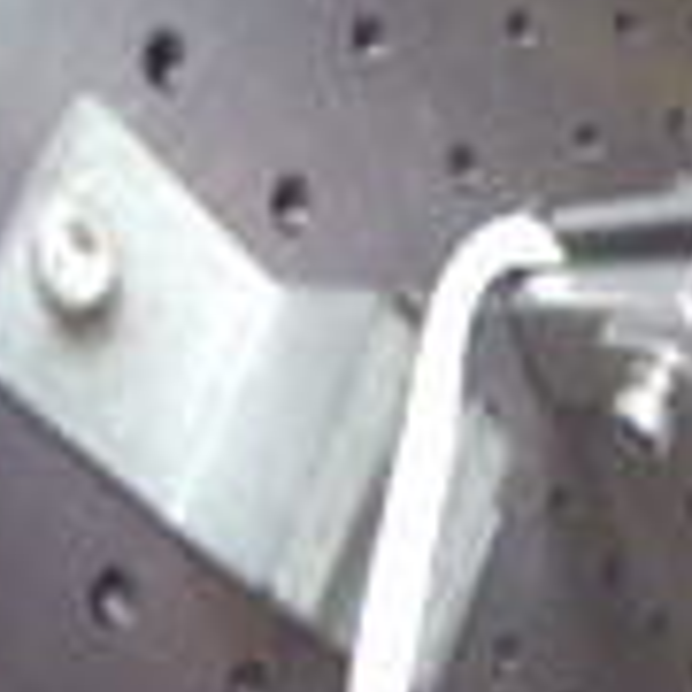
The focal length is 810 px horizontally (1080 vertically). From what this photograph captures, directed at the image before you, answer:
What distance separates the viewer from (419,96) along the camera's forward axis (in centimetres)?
12.6

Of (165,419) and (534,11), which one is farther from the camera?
(534,11)

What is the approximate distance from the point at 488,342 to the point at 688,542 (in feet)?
0.257

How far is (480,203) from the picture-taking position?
134mm

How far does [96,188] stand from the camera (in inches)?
3.71

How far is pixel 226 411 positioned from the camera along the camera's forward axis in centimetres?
10.4

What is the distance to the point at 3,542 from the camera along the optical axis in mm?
92

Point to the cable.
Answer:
[434, 472]

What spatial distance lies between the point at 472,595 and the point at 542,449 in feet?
0.081

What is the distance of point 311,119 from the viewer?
0.115 m

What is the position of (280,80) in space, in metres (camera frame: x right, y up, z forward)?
(-0.009, 0.028, 0.111)

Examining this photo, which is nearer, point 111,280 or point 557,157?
point 111,280

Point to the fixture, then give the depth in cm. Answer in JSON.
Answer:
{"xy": [203, 380], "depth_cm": 10.4}

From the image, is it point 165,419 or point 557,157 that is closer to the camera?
point 165,419

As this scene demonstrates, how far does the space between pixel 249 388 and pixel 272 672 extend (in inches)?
1.36

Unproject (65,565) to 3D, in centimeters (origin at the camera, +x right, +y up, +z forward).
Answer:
(-3.5, -2.1, 9.7)

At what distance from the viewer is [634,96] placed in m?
0.158

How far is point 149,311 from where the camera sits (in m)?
0.099

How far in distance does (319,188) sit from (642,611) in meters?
0.106
